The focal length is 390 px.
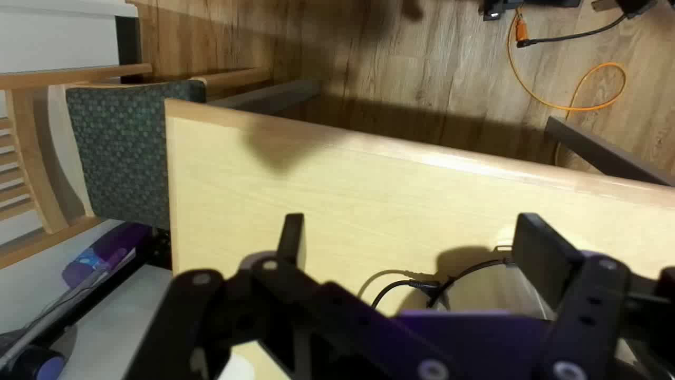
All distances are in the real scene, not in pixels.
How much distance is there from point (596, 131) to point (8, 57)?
1.70 meters

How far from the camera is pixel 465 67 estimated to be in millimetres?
1250

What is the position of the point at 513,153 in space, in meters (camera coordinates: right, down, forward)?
(0.589, -0.126, 1.310)

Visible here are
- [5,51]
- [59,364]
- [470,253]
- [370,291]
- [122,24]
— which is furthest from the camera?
[122,24]

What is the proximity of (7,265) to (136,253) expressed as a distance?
0.55m

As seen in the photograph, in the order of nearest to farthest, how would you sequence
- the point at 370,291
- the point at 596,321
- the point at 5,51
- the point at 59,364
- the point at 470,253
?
the point at 596,321, the point at 470,253, the point at 370,291, the point at 5,51, the point at 59,364

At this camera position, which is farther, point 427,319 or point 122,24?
point 122,24

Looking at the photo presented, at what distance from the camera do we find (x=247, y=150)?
2.123ft

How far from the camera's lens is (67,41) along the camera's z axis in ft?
3.83

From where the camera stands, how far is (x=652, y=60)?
3.720 ft

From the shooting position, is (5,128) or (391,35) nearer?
(5,128)

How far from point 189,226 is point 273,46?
0.86m

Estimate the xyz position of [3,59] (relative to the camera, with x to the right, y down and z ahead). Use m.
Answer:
(-0.865, -0.339, 0.998)

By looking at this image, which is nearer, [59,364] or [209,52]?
[59,364]

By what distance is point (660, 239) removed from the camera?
555 millimetres

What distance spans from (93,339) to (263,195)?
1.04 m

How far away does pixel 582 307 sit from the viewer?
0.291 feet

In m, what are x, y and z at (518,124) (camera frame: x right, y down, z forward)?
(0.589, -0.219, 1.275)

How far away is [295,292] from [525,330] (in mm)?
55

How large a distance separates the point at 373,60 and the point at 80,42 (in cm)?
92.9

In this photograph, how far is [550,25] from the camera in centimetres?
115.0

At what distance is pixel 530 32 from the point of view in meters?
1.17

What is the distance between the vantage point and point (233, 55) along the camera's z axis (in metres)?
1.41
